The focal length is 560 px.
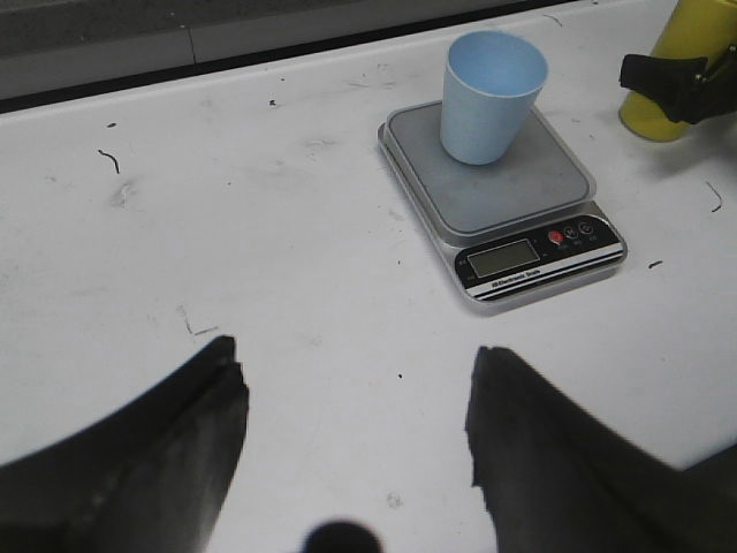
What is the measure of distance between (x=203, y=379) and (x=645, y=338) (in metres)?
0.412

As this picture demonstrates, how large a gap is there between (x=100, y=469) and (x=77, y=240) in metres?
0.425

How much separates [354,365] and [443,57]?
14.56 inches

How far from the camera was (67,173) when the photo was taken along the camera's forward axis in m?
0.483

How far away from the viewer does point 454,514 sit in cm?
35.1

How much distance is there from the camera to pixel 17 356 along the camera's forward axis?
38.8cm

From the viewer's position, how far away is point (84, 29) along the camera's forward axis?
1.594ft

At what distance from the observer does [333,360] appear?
403 millimetres

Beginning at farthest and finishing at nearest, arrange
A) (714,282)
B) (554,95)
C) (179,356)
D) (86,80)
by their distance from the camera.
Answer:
1. (554,95)
2. (86,80)
3. (714,282)
4. (179,356)

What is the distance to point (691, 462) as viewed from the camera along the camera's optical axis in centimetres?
38.0

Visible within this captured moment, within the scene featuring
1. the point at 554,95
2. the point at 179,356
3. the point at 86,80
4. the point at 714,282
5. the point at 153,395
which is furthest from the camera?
the point at 554,95

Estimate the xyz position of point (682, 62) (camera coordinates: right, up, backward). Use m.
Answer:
(0.253, 0.152, -0.461)

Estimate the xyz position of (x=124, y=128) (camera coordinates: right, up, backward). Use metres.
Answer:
(-0.223, 0.112, -0.518)

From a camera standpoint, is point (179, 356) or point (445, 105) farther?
point (445, 105)

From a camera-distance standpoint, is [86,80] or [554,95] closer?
[86,80]

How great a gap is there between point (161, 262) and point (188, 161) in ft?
0.348

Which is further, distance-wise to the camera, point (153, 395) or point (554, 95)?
point (554, 95)

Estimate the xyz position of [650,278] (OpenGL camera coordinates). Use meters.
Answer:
(0.229, -0.022, -0.464)

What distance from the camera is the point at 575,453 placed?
3.08 inches

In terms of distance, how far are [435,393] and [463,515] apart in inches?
3.08

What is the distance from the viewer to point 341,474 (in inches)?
14.17

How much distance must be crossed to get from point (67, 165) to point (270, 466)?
1.030ft

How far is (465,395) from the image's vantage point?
39.4 centimetres
